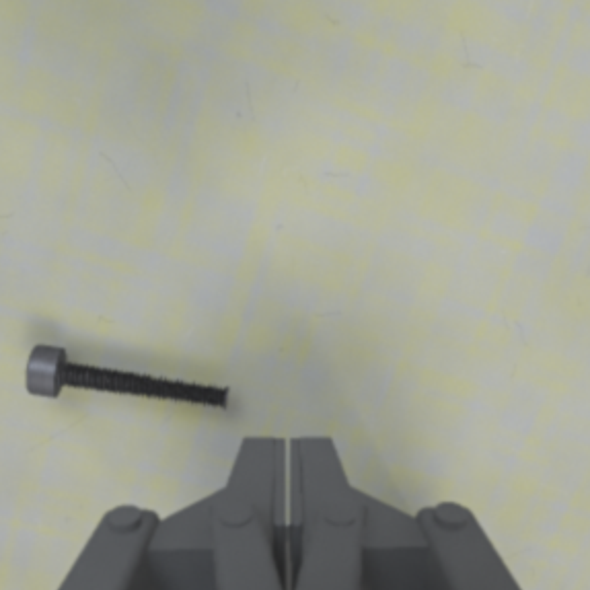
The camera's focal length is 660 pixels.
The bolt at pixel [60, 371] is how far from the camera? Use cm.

18.9 cm, roughly.

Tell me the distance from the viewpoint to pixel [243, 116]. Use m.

Looks like 0.192 m.

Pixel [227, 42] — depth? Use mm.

I'd say 189 mm.

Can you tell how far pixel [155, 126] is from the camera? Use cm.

That's 19.1 cm.

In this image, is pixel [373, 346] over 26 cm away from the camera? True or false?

False

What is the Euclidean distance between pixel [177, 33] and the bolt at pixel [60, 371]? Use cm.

That's roughly 9.8 cm.

